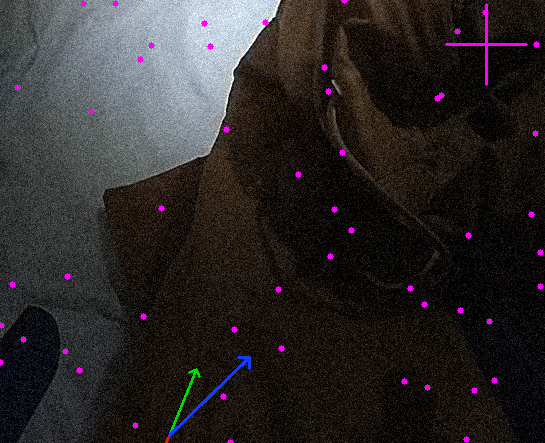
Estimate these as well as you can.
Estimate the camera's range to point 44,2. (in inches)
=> 18 in, roughly.
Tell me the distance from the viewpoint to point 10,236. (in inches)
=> Estimated at 12 in.
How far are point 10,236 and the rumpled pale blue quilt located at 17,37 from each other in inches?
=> Looks like 9 in.
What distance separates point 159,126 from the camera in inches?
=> About 15 in from the camera.
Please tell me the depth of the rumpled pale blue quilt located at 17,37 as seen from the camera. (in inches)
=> Its depth is about 17 in.
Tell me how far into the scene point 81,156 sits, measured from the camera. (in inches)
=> I'd estimate 14 in.
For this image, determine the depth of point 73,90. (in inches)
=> Close to 15 in.
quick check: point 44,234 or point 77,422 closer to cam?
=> Point 77,422 is closest.
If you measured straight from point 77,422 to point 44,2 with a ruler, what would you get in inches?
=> Best guess: 16 in.
